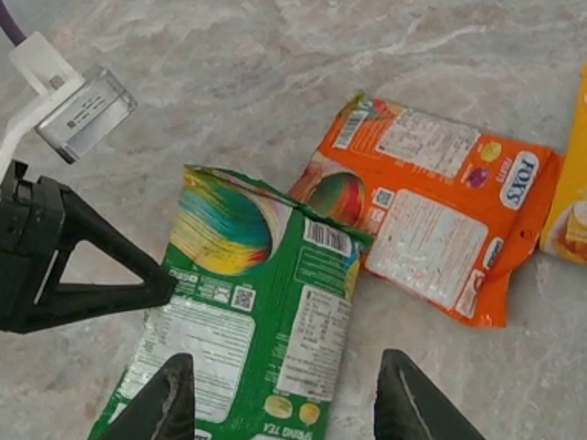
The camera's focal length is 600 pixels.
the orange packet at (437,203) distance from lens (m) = 0.39
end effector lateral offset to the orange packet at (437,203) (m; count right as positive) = +0.10
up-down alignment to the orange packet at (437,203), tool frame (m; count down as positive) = +0.12
